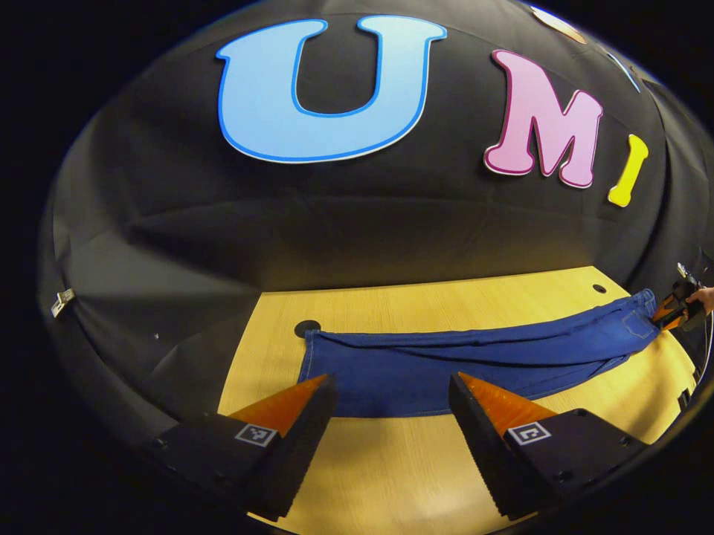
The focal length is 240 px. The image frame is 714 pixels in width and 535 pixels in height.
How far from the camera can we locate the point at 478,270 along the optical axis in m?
0.48

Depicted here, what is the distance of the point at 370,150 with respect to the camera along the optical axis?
28.2 centimetres

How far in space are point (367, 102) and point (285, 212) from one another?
0.725 ft

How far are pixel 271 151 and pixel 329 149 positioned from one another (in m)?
0.08

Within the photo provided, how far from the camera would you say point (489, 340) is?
0.35 metres

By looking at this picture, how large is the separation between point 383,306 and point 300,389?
1.200 feet

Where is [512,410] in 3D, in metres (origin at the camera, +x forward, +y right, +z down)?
(0.075, 0.071, 0.078)

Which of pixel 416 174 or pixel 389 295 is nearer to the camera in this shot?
pixel 416 174

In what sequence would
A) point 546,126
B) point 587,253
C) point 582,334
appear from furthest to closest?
point 587,253
point 582,334
point 546,126

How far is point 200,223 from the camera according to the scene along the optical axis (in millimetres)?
352

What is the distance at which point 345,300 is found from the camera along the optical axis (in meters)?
0.50

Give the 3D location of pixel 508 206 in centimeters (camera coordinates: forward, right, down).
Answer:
(35.2, 26.7, -12.9)

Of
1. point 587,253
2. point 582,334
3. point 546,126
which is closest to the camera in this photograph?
point 546,126

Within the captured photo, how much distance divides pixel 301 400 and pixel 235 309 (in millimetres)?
450

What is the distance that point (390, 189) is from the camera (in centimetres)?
33.3

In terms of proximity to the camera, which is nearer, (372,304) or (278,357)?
(278,357)

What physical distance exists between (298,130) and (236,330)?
0.43m

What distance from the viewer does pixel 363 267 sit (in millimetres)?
465

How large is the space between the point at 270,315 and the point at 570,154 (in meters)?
0.72

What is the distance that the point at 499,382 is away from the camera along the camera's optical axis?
0.922 ft

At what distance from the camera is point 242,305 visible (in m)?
0.50

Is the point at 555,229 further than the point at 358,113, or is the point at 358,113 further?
the point at 555,229

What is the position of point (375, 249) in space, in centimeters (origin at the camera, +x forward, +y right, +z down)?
(42.8, 3.2, -3.7)
